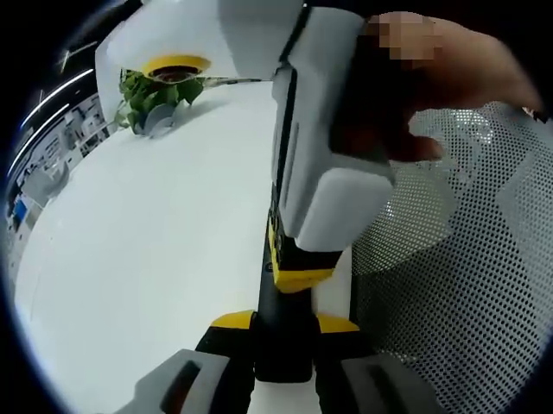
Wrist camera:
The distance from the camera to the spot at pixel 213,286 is 5.4in.
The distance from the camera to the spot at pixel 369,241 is 6.5in.
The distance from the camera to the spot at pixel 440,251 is 4.3in.
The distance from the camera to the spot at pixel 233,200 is 7.7in.
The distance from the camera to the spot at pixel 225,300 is 5.1in.
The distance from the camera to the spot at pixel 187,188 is 8.2in.
